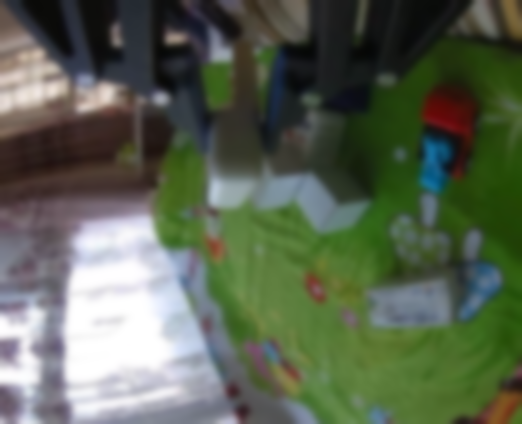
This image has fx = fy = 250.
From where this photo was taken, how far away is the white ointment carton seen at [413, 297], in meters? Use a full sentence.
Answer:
The camera depth at the white ointment carton seen at [413, 297] is 0.143 m.
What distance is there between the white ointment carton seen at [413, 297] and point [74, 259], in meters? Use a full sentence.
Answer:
A string stretched from the white ointment carton seen at [413, 297] to point [74, 259] would measure 1.141 m.
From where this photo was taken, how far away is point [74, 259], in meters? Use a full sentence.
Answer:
Relative to the camera, point [74, 259] sits at a depth of 0.848 m.
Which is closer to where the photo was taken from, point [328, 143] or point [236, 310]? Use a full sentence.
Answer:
Between point [328, 143] and point [236, 310], the one closer to the camera is point [328, 143].
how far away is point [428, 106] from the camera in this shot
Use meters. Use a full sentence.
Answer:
Point [428, 106] sits 0.112 m from the camera.
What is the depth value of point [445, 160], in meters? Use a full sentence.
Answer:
Point [445, 160] lies at roughly 0.116 m from the camera.
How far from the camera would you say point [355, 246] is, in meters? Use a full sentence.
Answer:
Point [355, 246] has a depth from the camera of 0.219 m.
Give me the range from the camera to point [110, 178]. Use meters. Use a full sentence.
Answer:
The estimated depth of point [110, 178] from the camera is 1.184 m.
